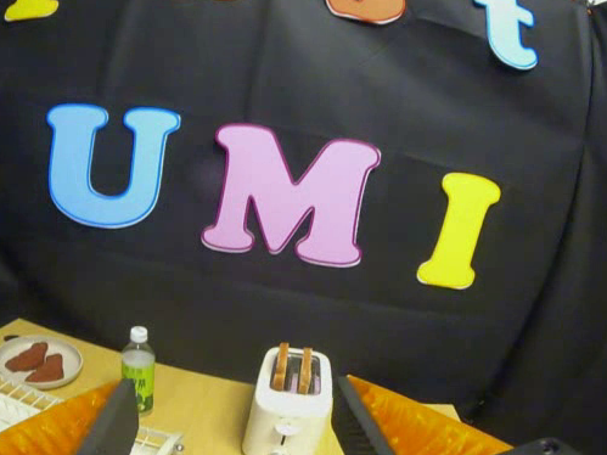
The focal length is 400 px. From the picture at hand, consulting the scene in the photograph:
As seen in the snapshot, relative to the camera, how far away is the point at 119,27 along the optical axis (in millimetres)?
730

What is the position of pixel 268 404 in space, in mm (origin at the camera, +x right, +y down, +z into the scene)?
(-42, 289, 515)

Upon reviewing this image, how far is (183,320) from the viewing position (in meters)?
0.838

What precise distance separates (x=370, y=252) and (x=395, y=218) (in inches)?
3.88

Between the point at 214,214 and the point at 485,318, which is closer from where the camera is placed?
the point at 214,214

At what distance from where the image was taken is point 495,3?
0.756 m

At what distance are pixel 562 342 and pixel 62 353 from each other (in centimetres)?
118.1

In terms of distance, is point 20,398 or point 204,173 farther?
point 204,173

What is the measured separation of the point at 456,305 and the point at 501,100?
55.5cm

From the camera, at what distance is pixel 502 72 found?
0.792 meters

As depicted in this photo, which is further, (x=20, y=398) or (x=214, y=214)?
(x=214, y=214)

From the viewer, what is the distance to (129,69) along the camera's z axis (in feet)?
2.454

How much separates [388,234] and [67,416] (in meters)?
0.783

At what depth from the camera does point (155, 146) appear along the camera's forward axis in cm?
77.6

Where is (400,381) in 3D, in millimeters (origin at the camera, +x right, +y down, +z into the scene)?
(252, 429, 897)

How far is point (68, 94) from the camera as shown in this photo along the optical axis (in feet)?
2.448

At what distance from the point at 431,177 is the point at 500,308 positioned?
0.417m

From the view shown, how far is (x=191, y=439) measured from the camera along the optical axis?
1.840 ft

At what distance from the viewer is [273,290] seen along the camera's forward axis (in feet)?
2.747

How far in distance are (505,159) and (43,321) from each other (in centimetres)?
121.6

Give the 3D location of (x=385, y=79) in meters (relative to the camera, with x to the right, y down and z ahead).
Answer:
(0.182, -0.356, 0.782)
